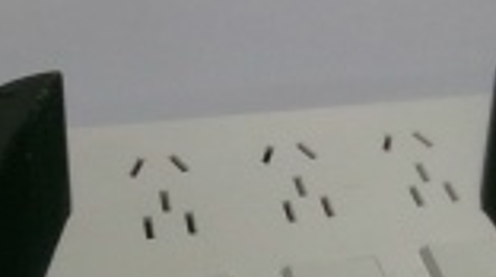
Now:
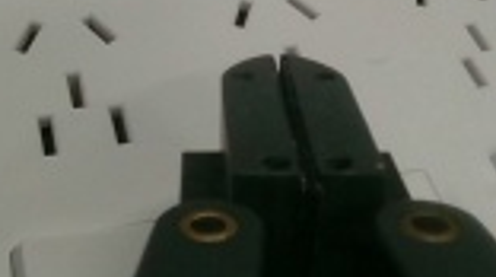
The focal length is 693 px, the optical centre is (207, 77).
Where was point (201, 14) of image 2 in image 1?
[242, 154]
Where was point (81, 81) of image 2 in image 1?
[168, 195]
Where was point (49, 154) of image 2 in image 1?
[149, 238]
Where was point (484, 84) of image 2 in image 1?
[422, 204]
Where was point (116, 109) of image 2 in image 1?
[188, 213]
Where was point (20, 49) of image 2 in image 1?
[132, 174]
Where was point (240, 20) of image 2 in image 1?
[265, 159]
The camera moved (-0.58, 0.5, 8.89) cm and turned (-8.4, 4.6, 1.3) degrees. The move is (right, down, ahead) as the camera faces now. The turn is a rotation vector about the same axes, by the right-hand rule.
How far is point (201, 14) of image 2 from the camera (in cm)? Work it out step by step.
Match in image 1: (242, 154)
Lens distortion: small
With the camera's turn undone = (242, 154) rotated by (8.4, -4.6, -1.3) degrees = (187, 52)
Disparity in y = 52 - 14 = 38 px
Pixels from centre = 52 - 77 = -25 px
Depth = (focal length · move down - pixels from centre · move ahead) / disparity = (693 · 0.5 - (-25) · 8.89) / 38 = (346.5 - (-222.25)) / 38 = 568.75 / 38 = 15.0 cm
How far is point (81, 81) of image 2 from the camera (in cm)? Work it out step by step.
Match in image 1: (168, 195)
Lens distortion: small
With the camera's turn undone = (168, 195) rotated by (8.4, -4.6, -1.3) degrees = (114, 94)
Disparity in x = 114 - 81 = 33 px
Pixels from centre = 114 - 207 = -93 px
Depth = (focal length · move right - pixels from centre · move ahead) / disparity = (693 · (-0.58) - (-93) · 8.89) / 33 = (-401.94 - (-826.77)) / 33 = 424.83 / 33 = 12.9 cm
